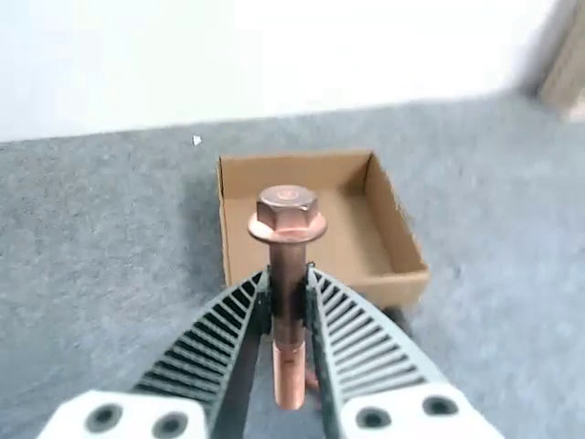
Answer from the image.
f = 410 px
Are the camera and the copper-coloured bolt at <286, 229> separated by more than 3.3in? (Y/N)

Y

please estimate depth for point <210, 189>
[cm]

42.8cm or so.

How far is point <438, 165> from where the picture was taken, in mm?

Maybe 483mm.

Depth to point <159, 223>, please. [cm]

39.1cm.

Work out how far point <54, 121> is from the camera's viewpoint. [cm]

Roughly 44.5cm from the viewpoint.

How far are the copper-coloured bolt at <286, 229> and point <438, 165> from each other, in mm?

Looks like 417mm.

